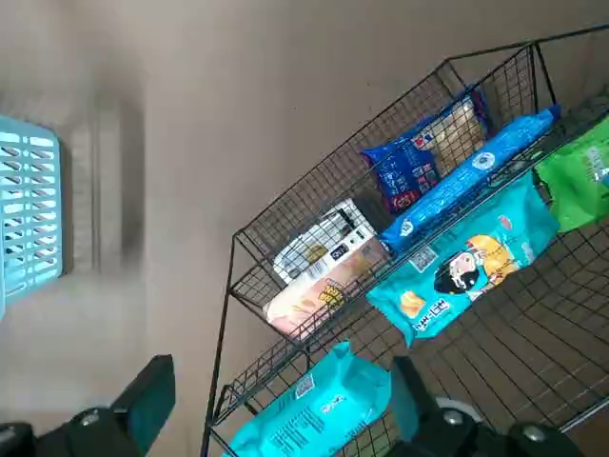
[INFO] lens-to-chips bags located at column 466, row 271 distance: 22.1 cm
[INFO] lens-to-spot at pixel column 198, row 256 distance: 62.9 cm
[INFO] lens-to-spot at pixel column 503, row 263 distance: 21.8 cm
[INFO] lens-to-spot at pixel column 125, row 201 distance: 62.1 cm
[INFO] lens-to-spot at pixel column 301, row 240 distance: 56.8 cm
[INFO] lens-to-spot at pixel column 145, row 142 distance: 60.6 cm
